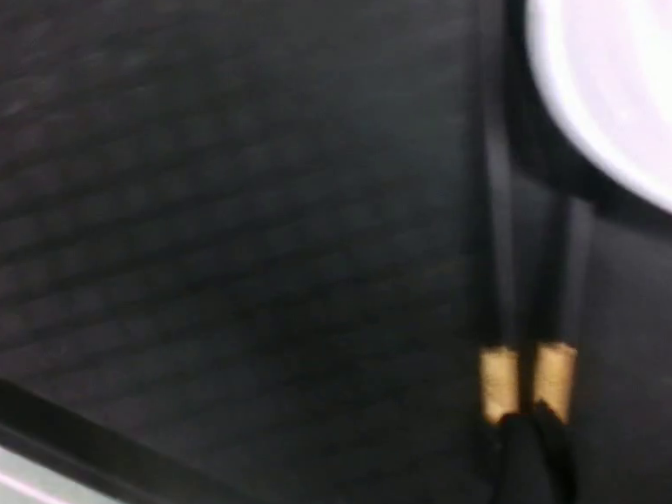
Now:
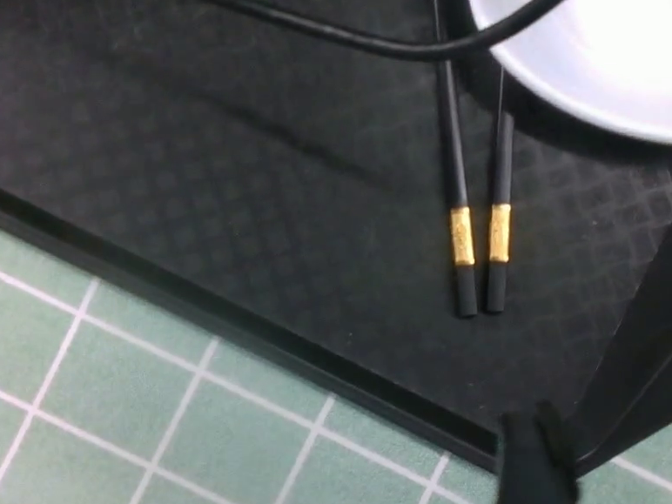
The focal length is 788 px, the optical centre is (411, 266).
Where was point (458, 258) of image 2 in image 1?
[487, 414]
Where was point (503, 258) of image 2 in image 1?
[557, 415]
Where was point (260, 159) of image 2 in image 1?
[217, 268]
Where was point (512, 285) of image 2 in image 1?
[567, 446]
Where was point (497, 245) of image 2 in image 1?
[550, 397]
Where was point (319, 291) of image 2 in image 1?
[300, 447]
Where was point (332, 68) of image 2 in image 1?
[321, 139]
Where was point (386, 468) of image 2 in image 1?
out of view
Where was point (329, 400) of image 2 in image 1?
out of view
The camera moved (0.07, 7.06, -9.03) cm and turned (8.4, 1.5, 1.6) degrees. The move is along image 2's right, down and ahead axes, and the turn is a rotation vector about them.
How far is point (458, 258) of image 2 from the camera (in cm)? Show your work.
In image 1: (487, 414)
Lens distortion: small
Corrected for the turn = (487, 414) rotated by (-8.4, -1.5, -1.6) degrees = (475, 535)
Parallax in y = 535 − 258 = 277 px
Pixels from centre = 535 − 266 = 269 px
Depth = (focal length × move down − pixels from centre × move ahead) ÷ parallax = (788 × 7.06 − 269 × (-9.03)) ÷ 277 = (5563.28 − (-2429.07)) ÷ 277 = 7992.35 ÷ 277 = 28.9 cm
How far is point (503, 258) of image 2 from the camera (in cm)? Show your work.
In image 1: (557, 415)
Lens distortion: small
Corrected for the turn = (557, 415) rotated by (-8.4, -1.5, -1.6) degrees = (547, 534)
Parallax in y = 534 − 258 = 276 px
Pixels from centre = 534 − 266 = 268 px
Depth = (focal length × move down − pixels from centre × move ahead) ÷ parallax = (788 × 7.06 − 268 × (-9.03)) ÷ 276 = (5563.28 − (-2420.04)) ÷ 276 = 7983.32 ÷ 276 = 28.9 cm
